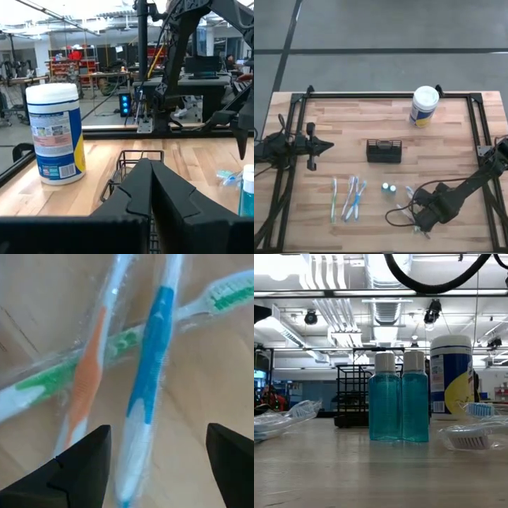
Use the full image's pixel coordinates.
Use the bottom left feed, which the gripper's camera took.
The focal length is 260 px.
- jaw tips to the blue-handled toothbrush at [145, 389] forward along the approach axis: 2 centimeters
